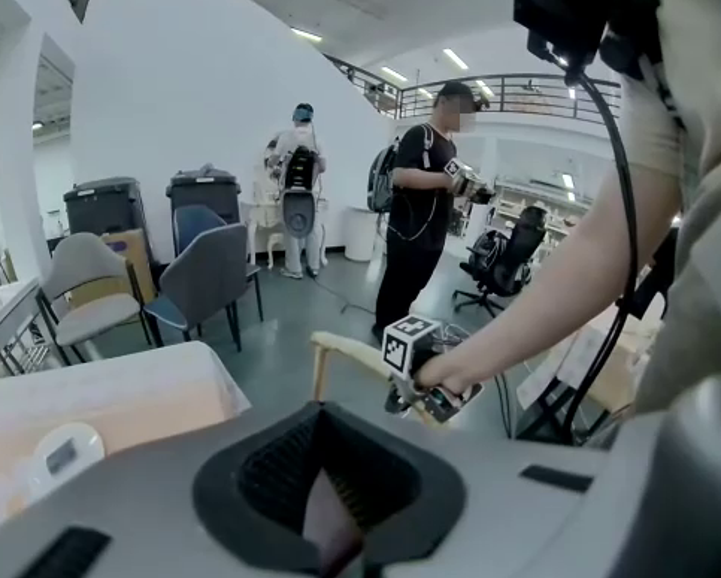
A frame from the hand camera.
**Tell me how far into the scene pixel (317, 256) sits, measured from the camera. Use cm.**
248.2

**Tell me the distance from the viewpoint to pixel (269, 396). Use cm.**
101.0

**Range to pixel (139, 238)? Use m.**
1.066

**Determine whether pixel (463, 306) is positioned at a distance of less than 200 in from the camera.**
Yes

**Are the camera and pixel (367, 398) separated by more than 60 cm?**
Yes

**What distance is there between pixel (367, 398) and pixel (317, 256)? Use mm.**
1733

